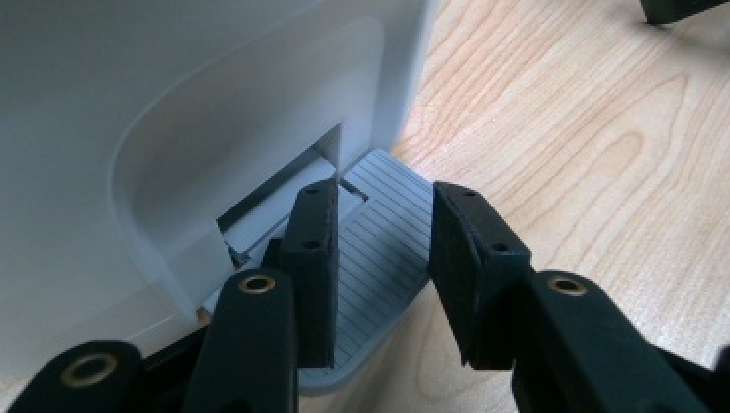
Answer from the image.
1. Of the spot at pixel (475, 184) and the spot at pixel (410, 255), which has the smaller depth?
spot at pixel (410, 255)
2. Could you tell me how far apart the spot at pixel (568, 406) and the spot at pixel (343, 226) really are, in meters? Just the number.
0.061
3. The spot at pixel (410, 255) from the spot at pixel (424, 404), distance, in meters? Just the number.
0.036
4. The spot at pixel (475, 184) from the spot at pixel (200, 50), distance, in meters? Just the number.
0.108
5. Identify the one closer to the camera: the spot at pixel (568, 406) or the spot at pixel (361, 305).
spot at pixel (568, 406)
